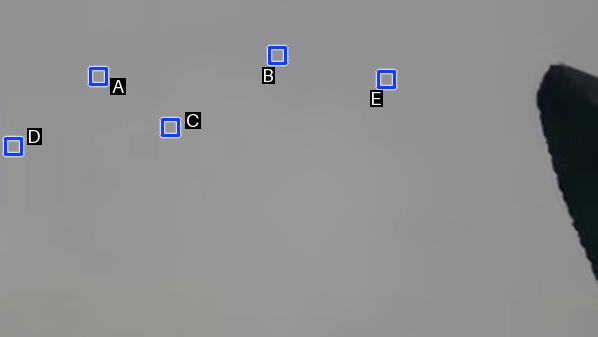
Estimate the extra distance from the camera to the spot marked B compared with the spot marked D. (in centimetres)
6.5
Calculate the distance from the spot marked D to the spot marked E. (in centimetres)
17.5
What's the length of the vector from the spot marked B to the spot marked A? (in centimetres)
8.8
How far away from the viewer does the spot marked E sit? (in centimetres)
34.6
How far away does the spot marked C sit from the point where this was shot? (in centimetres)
30.4
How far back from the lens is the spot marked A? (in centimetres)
31.8
